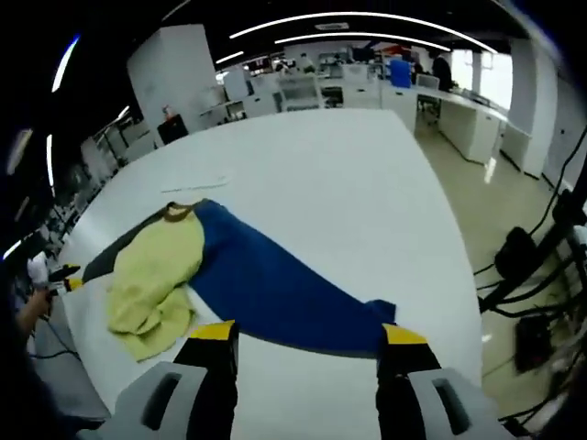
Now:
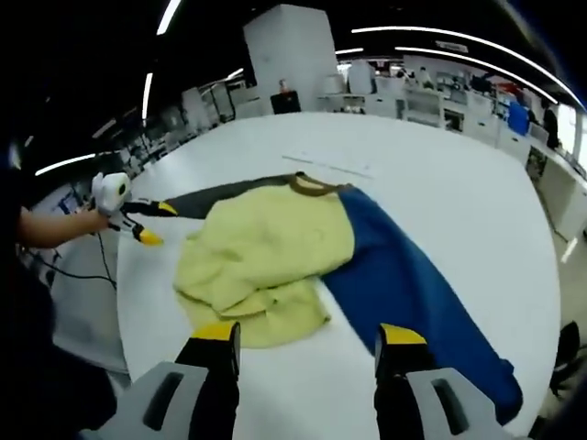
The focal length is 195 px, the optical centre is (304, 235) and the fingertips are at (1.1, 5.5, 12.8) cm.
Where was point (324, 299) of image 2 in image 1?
[192, 299]
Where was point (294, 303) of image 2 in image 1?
[176, 309]
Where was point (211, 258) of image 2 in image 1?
[123, 298]
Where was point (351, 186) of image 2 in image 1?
[206, 200]
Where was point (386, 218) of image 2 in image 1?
[231, 217]
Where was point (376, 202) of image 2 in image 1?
[224, 206]
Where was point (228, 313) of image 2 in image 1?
[140, 332]
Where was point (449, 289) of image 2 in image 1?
[292, 257]
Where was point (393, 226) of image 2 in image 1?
[235, 223]
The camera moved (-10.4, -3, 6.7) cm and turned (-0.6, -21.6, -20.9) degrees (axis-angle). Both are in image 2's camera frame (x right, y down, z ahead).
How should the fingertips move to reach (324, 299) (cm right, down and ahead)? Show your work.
Same point in image 1: (192, 299)
Lens distortion: too large to triangulate
Estimated depth ~ 20.6 cm
Right of the camera ~ 2.3 cm
Down from the camera ~ 7.0 cm
From the fingertips = (right, down, depth) - fingertips = (2.3, 7.0, 20.6) - (1.1, 5.5, 12.8) = (1.2, 1.5, 7.8) cm
Between the fingers? no
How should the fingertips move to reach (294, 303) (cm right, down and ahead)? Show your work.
Same point in image 1: (176, 309)
Lens distortion: too large to triangulate
Estimated depth ~ 20.4 cm
Right of the camera ~ -1.0 cm
Down from the camera ~ 7.4 cm
From the fingertips = (right, down, depth) - fingertips = (-1.0, 7.4, 20.4) - (1.1, 5.5, 12.8) = (-2.1, 1.9, 7.6) cm
Between the fingers? no
